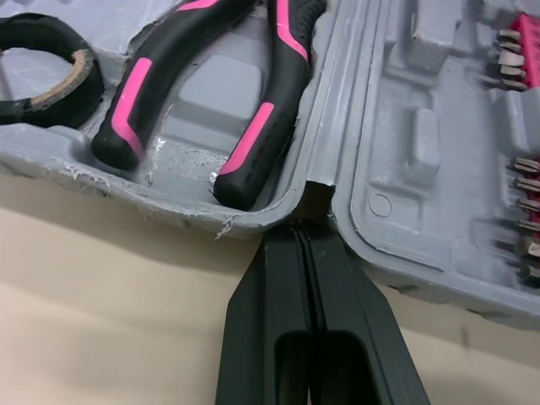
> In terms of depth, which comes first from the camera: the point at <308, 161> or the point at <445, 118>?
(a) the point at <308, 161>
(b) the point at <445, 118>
(a)
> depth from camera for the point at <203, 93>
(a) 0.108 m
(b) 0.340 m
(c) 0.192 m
(a)
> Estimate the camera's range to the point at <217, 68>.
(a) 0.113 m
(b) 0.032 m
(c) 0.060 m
(a)
